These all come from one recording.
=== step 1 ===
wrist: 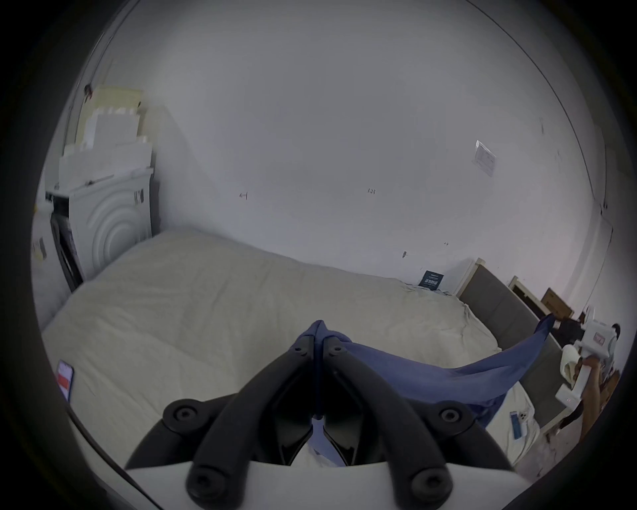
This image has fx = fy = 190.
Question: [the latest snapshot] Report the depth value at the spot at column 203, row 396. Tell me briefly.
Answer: Close to 31.0 cm.

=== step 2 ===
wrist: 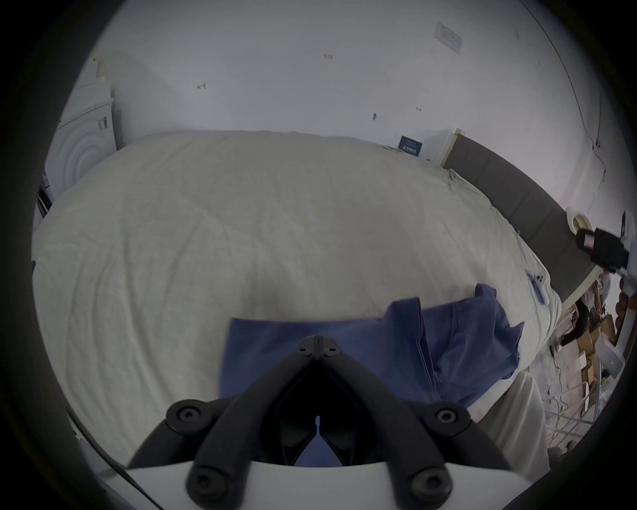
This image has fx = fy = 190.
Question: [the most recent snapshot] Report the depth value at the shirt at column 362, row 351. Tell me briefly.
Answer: 17.8 cm.

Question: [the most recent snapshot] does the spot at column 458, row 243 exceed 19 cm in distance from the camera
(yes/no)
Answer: yes

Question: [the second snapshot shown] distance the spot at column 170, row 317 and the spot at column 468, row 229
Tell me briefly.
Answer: Straight line: 71.9 cm.

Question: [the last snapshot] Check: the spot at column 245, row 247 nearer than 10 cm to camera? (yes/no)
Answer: no

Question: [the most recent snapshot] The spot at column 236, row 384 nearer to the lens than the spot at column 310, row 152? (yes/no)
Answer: yes

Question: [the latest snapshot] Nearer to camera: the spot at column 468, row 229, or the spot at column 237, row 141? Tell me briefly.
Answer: Closer: the spot at column 468, row 229

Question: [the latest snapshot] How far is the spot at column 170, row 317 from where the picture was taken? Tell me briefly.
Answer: Around 16.2 cm.

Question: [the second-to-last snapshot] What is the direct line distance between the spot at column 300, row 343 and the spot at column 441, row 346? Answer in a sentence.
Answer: It's about 87.0 cm.

